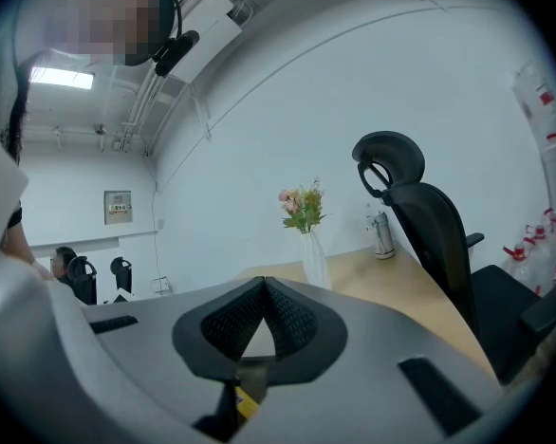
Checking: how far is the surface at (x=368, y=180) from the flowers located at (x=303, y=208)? 1.7 feet
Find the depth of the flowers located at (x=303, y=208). 1.3 feet
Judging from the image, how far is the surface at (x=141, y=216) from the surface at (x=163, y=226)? 1.3 feet
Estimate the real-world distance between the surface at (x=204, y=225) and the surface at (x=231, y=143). 2.8 feet
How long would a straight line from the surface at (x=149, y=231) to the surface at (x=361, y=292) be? 9.0 feet
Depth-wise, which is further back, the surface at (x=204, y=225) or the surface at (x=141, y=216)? the surface at (x=141, y=216)
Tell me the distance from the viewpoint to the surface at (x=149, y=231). 6.0 feet
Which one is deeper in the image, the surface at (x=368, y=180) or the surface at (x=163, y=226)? the surface at (x=163, y=226)
